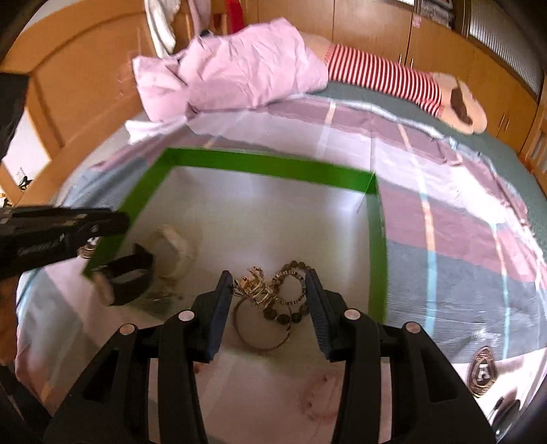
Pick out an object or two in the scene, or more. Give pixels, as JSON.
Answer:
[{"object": "ring", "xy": [257, 288]}, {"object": "black watch", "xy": [128, 278]}]

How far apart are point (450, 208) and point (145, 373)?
0.43 m

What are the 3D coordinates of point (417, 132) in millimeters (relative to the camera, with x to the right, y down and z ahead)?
(403, -245, 430)

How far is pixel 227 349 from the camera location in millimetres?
172

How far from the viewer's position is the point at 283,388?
0.487 feet

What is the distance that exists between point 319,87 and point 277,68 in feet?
0.51

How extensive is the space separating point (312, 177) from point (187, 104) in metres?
0.34

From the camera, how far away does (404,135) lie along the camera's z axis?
416mm

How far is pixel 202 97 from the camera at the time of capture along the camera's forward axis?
39.0cm

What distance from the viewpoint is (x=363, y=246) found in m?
0.22

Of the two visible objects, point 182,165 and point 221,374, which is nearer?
point 221,374

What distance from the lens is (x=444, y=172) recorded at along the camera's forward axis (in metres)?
0.33

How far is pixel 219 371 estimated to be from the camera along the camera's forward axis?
0.518 ft

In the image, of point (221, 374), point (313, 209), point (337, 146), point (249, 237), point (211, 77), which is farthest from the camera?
point (211, 77)

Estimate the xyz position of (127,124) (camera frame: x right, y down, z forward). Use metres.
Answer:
(-0.338, -0.232, 0.374)

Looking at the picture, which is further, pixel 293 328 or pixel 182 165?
pixel 182 165

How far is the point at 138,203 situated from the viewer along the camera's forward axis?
0.723ft

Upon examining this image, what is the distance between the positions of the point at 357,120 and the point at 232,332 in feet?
1.65
